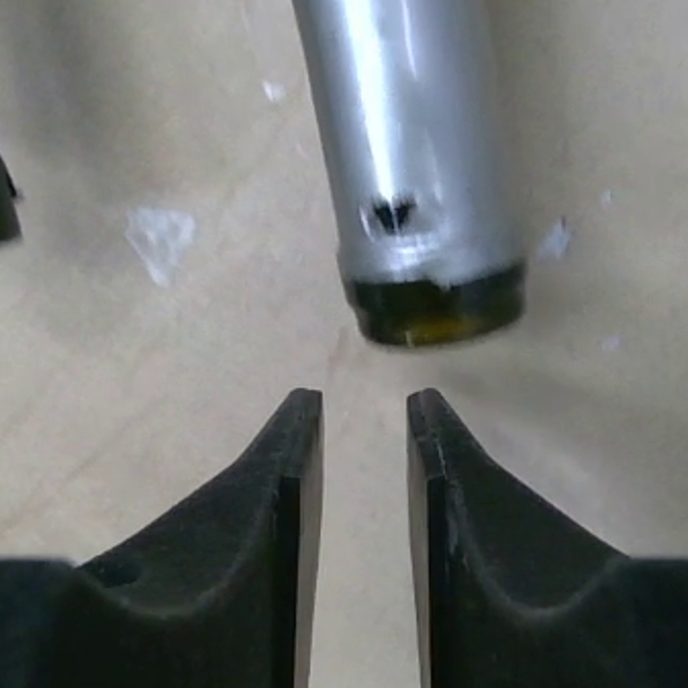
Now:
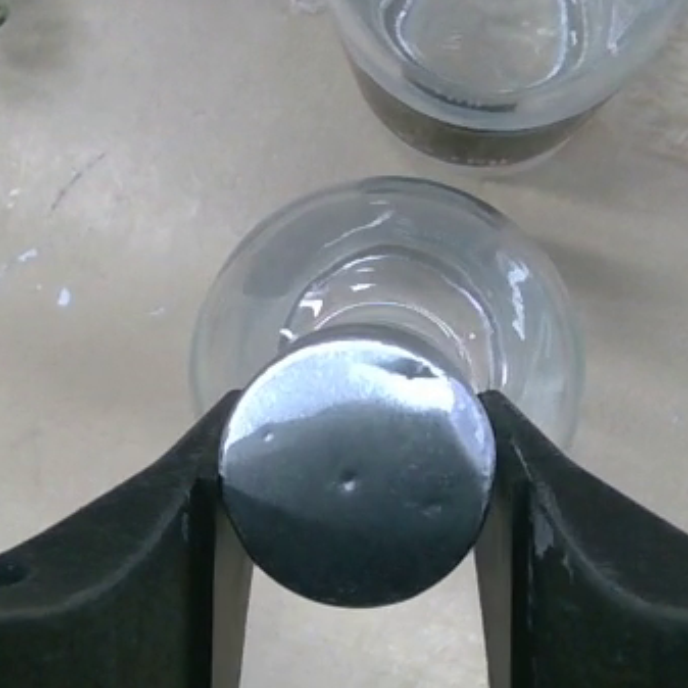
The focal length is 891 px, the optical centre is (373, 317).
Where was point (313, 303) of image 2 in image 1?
out of view
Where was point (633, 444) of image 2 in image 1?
out of view
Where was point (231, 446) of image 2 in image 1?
moved
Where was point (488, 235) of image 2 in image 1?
out of view
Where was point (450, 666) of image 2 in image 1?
out of view
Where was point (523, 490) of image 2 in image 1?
on the gripper
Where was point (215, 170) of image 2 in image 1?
out of view
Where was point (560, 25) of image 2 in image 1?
out of view
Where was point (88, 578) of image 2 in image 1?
on the gripper
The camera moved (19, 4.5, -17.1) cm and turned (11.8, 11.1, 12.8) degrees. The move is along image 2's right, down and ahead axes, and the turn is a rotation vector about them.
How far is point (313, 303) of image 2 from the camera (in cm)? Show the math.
Same point in image 1: out of view, so can't triangulate
Depth by eye ≈ 17.9 cm
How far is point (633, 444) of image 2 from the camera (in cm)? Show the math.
Same point in image 1: out of view, so can't triangulate
Depth by eye ≈ 33.4 cm
